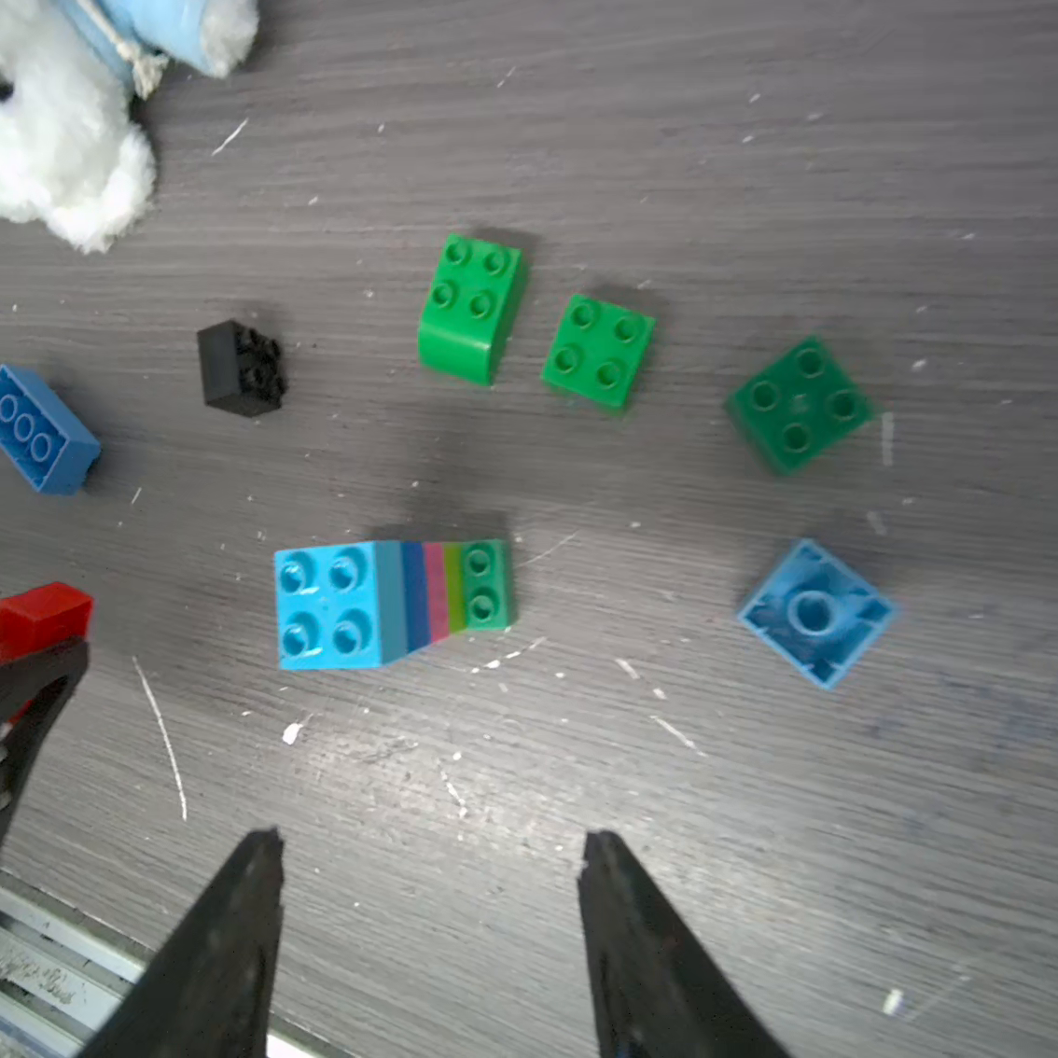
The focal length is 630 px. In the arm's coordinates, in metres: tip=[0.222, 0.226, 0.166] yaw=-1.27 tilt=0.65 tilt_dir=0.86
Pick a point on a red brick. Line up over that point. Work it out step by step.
Red brick: pixel (43, 608)
Where the gripper would land: (601, 678)
Offset right in the image ≈ -0.213 m
Offset up in the image ≈ 0.022 m
Image right, in the arm's axes = (cos(yaw), sin(yaw)) = (cos(-1.27), sin(-1.27)) = (0.296, -0.955)
Image up, in the arm's axes = (-sin(yaw), cos(yaw)) = (0.955, 0.296)
Move = offset right × image right + offset up × image up = -0.213 × (0.296, -0.955) + 0.022 × (0.955, 0.296) = (-0.042, 0.210) m
Goal = tip + move = (0.222, 0.226) + (-0.042, 0.210) = (0.180, 0.436) m
Length of the move = √((-0.042)² + 0.210²) = 0.214 m
Lined up to begin with (within 0.02 m)? 0.214 ≥ 0.02, so no
